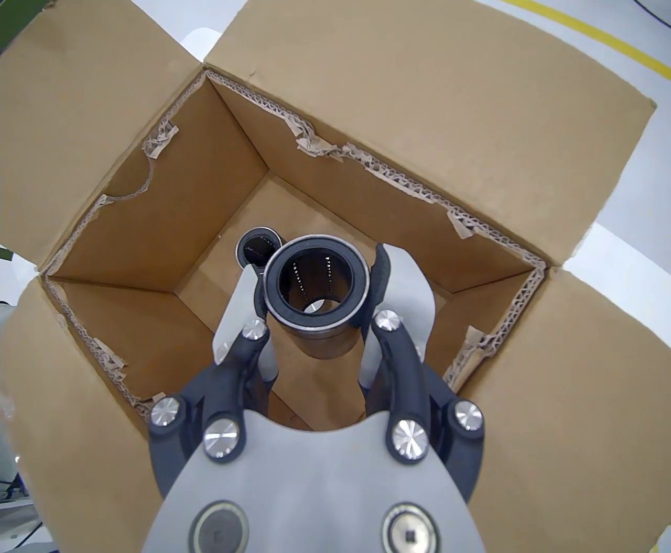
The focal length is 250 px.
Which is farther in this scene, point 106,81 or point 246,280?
point 106,81

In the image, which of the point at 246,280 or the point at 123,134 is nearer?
the point at 246,280

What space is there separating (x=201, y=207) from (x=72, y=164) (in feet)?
0.390

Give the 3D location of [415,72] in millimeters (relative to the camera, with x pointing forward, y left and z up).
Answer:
(155, -57, 125)

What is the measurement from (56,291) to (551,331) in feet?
1.134

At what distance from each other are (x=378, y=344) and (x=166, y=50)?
27.7 centimetres

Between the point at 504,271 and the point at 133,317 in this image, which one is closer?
the point at 504,271

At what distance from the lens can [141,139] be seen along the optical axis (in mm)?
199

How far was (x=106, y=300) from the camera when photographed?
223mm

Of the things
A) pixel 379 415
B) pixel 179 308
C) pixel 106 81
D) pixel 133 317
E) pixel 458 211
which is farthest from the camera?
pixel 179 308

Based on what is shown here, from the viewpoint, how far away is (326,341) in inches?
4.48

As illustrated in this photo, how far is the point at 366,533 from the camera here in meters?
0.042

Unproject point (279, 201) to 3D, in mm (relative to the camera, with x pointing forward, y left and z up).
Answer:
(337, 67, 85)

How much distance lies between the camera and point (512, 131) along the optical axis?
13.8cm

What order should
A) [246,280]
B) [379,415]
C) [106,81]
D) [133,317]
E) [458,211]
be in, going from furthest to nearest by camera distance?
[133,317] → [106,81] → [458,211] → [246,280] → [379,415]

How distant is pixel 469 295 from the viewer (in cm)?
21.2

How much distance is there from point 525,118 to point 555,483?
199 mm

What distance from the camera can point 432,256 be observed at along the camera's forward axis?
226 mm

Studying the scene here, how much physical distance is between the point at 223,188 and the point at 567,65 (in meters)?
0.323

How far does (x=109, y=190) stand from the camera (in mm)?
200

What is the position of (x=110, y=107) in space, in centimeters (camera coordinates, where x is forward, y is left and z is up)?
(18.6, 17.5, 12.7)

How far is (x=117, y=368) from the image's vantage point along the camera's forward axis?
0.171 m

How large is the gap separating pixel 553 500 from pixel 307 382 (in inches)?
8.83
